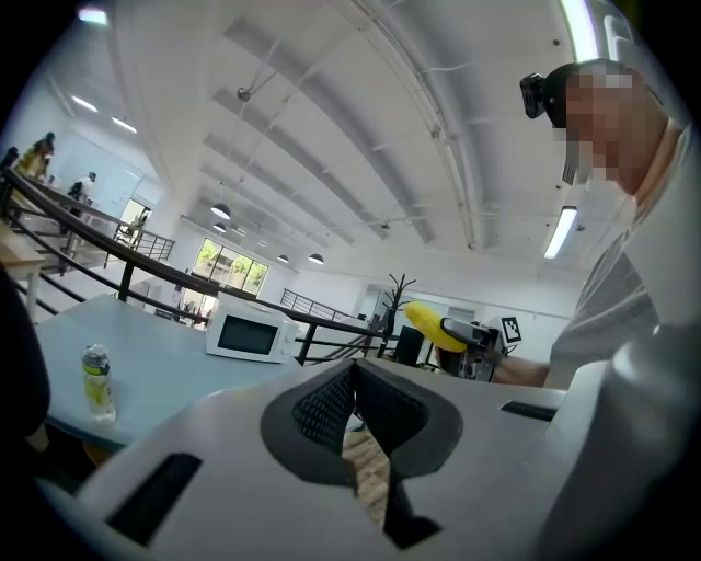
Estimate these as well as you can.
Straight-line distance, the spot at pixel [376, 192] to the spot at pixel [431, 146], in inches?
67in
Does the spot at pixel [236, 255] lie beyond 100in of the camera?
yes
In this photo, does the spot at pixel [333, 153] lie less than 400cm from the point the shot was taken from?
yes
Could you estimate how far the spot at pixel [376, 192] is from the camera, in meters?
3.47m
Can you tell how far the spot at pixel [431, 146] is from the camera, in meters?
1.89m
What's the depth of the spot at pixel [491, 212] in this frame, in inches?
82in
